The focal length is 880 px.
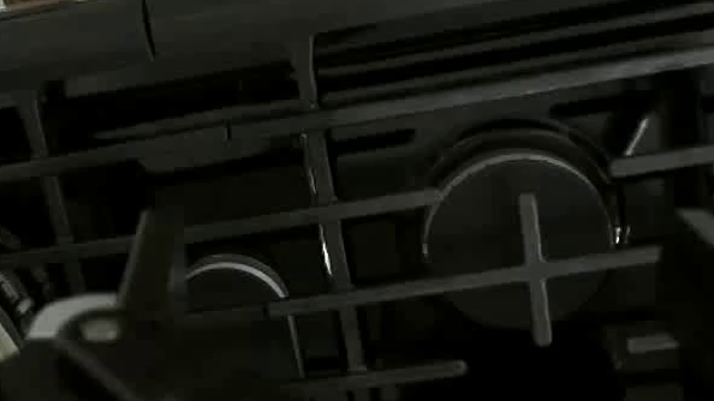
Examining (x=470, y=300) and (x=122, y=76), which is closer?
(x=122, y=76)

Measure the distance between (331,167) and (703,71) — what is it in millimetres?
205

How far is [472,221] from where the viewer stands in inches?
20.00

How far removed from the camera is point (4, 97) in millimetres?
439

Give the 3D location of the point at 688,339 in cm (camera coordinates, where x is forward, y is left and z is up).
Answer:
(16.0, -5.6, -2.3)

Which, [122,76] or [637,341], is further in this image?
[637,341]

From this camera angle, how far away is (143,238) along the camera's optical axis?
0.142m

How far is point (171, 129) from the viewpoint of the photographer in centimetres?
45.8

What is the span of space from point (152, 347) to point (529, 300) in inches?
15.87

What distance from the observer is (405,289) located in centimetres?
48.4

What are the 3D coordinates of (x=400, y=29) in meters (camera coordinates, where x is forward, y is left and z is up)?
(0.449, -0.022, 0.087)

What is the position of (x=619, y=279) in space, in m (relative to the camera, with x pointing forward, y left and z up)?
(0.514, -0.144, -0.043)

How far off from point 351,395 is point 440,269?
93mm

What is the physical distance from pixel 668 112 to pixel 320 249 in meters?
0.204

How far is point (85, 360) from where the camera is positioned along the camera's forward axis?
0.108 m

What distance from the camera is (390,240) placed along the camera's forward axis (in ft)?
1.655

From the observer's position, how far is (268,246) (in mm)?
497

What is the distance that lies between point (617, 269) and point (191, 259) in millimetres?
236

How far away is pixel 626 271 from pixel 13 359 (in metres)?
0.443

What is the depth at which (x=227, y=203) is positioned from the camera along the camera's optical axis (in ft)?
1.568
